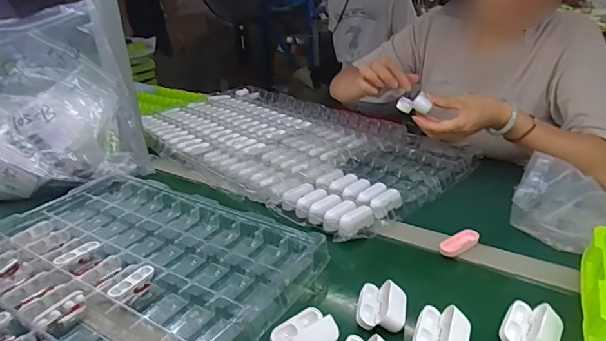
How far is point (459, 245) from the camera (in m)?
0.614
